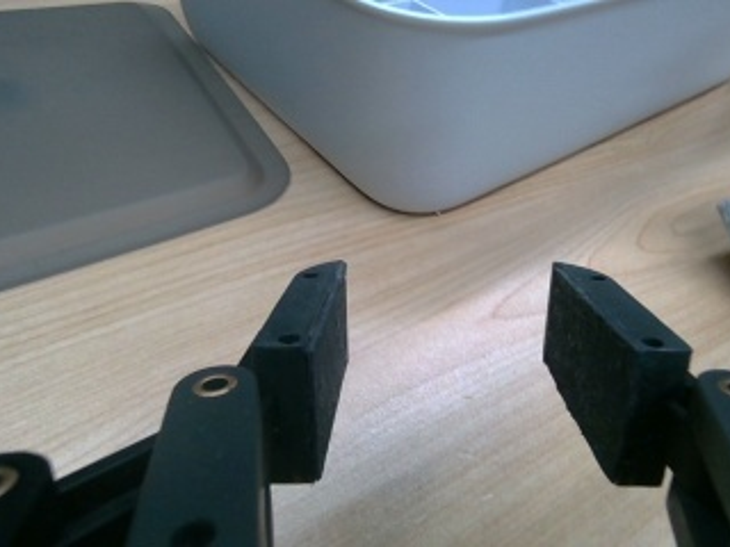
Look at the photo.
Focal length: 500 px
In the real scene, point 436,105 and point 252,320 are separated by 3.6 in, point to point.
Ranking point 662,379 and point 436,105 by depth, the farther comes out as point 436,105.
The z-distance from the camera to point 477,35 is 5.7 in.
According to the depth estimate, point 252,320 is 6.3 in from the camera.
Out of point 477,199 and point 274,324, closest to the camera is point 274,324.
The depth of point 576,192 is 8.5 in.
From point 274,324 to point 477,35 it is 4.5 in.
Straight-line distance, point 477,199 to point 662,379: 5.9 in.
